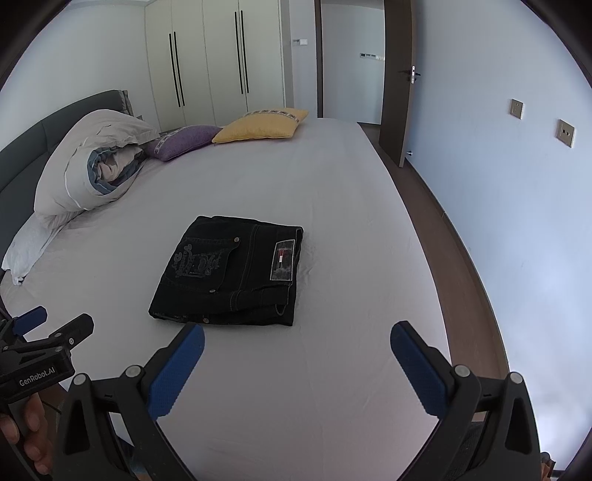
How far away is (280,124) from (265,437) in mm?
1147

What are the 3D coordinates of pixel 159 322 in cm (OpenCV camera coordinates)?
(-24.9, 12.3, 34.6)

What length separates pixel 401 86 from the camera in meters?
1.624

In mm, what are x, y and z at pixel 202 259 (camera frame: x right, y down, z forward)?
(-176, 10, 399)

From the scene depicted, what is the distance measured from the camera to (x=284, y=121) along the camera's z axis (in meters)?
0.982

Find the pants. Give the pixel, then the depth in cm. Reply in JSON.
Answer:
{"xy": [229, 270], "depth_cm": 38.7}

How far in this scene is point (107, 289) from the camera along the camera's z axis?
0.392 meters

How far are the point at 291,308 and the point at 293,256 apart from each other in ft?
0.299

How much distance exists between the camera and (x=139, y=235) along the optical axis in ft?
1.745

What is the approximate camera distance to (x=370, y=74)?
2278 millimetres

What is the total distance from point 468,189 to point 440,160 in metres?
0.446

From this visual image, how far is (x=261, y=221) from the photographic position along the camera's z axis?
487mm

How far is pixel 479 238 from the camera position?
1.020 m

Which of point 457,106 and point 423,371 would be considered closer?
point 423,371

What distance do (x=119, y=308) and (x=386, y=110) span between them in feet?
9.378

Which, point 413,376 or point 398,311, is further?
point 398,311

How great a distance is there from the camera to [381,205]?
22.44 inches

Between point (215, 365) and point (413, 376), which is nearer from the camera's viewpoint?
point (413, 376)
